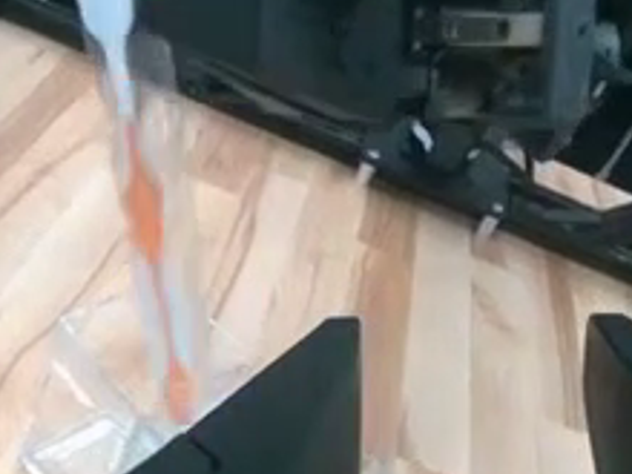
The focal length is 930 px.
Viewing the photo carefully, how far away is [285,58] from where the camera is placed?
0.955 ft

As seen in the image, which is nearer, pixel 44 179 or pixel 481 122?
pixel 481 122

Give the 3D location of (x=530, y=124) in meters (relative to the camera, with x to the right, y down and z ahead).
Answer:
(0.064, -0.033, 0.272)

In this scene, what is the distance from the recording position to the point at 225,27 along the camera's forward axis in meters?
0.28

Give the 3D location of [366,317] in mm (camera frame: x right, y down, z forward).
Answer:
(33, 49, 584)

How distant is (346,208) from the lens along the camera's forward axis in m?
0.69

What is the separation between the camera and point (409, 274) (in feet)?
2.11

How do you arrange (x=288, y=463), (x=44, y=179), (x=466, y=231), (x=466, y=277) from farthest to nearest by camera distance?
(x=466, y=231) → (x=466, y=277) → (x=44, y=179) → (x=288, y=463)

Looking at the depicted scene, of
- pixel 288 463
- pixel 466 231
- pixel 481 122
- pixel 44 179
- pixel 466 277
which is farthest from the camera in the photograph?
pixel 466 231

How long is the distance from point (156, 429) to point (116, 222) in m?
0.16

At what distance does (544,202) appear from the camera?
763 millimetres

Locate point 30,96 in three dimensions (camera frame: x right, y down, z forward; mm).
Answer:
(-191, -96, 644)

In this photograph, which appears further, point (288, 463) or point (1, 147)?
point (1, 147)

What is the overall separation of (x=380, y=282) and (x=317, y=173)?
123 millimetres

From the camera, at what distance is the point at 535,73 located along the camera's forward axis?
0.27m

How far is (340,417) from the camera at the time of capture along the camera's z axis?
0.276 feet

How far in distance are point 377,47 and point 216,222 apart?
32.9 centimetres

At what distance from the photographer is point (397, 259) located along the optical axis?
0.65 m

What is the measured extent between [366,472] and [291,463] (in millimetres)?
423

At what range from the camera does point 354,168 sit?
0.74 m

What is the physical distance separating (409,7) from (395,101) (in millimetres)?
30

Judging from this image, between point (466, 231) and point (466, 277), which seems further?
point (466, 231)

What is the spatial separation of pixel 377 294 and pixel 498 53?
13.53 inches
